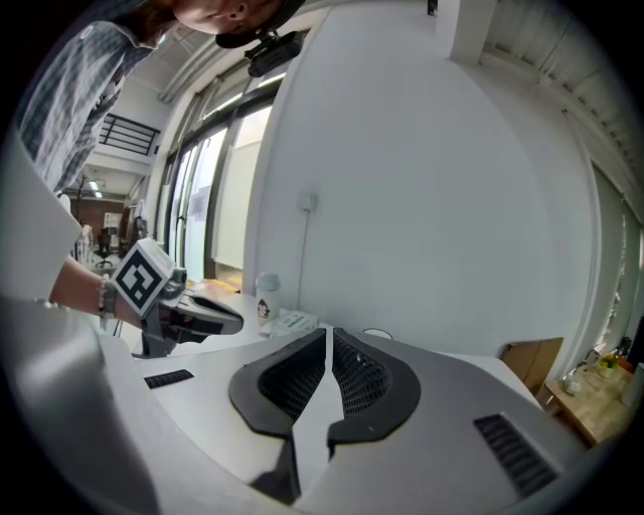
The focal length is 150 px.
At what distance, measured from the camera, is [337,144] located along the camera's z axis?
0.631 m

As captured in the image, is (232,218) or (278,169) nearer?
(278,169)

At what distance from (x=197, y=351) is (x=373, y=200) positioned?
0.779 m

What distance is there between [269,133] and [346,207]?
0.702 m

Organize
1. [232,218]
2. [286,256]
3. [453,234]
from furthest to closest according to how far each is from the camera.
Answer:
1. [232,218]
2. [286,256]
3. [453,234]

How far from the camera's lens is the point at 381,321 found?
1.951 ft

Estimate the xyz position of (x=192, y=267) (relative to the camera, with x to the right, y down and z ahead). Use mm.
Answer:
(-1753, 149, 1620)

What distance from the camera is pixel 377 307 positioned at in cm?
60.0

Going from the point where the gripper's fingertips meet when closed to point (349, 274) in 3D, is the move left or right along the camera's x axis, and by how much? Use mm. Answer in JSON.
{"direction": "right", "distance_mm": 107}

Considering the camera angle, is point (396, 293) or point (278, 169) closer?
point (396, 293)

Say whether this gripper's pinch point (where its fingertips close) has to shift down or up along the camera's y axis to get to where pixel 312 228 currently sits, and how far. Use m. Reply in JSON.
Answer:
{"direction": "up", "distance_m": 0.177}

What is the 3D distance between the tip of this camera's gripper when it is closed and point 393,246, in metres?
0.550

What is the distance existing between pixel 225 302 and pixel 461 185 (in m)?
1.139

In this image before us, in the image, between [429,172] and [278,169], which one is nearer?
[429,172]

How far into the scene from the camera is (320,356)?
9.4cm

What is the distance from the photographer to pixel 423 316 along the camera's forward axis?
53.7 centimetres

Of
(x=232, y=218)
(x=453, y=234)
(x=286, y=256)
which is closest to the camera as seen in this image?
(x=453, y=234)

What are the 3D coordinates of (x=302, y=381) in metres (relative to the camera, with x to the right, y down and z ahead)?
(-0.014, 0.075, 0.075)

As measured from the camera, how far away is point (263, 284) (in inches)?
18.98

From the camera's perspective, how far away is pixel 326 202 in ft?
2.176

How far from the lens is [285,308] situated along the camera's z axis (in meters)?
0.752

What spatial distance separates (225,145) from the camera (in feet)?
4.363

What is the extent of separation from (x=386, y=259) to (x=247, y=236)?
0.732 m

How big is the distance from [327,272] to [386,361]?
608mm

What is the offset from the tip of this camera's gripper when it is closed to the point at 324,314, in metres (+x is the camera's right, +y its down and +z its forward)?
(-0.001, 0.220, 0.576)

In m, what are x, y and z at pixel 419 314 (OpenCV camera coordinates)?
(0.379, 0.239, 0.543)

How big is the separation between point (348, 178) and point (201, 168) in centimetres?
220.3
